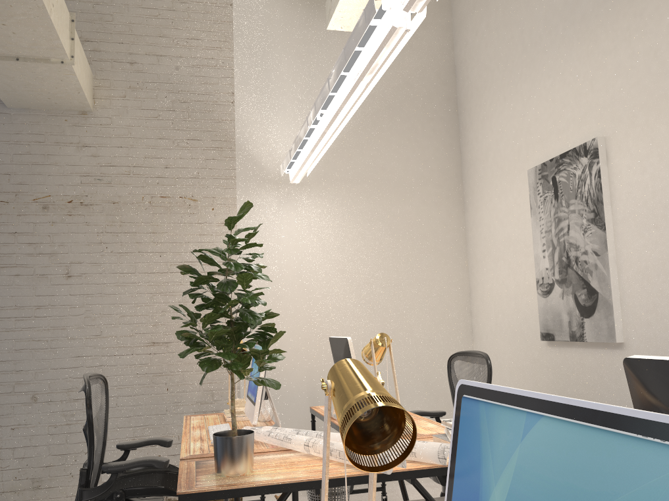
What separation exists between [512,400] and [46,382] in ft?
13.8

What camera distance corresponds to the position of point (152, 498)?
3.07 metres

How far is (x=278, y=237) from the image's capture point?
4704 millimetres

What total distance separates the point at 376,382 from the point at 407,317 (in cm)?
387

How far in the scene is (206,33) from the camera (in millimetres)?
4793

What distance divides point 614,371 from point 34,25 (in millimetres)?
3771

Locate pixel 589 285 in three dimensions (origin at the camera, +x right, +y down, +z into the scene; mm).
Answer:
(1509, 205, 3449)

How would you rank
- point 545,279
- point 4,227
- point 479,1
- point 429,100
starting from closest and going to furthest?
point 545,279, point 4,227, point 479,1, point 429,100

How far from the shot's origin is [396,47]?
2348 millimetres

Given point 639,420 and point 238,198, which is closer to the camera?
point 639,420

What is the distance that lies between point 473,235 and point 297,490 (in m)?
3.32

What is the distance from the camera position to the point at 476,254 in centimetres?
492

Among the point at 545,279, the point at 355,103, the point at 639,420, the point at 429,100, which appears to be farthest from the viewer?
the point at 429,100

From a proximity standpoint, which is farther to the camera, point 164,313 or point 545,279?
point 164,313

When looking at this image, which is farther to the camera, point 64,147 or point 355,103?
point 64,147

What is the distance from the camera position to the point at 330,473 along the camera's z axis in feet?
7.14

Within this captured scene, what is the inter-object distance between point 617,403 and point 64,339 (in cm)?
369

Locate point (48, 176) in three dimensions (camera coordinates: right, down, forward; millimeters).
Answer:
(-2129, -551, 4356)

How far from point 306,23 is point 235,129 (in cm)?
114

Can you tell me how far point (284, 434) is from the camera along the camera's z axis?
2647 mm

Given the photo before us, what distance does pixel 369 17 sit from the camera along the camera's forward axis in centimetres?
224

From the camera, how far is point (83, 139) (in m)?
4.45

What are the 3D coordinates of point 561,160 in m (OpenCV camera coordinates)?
(1.44, -0.57, 3.71)
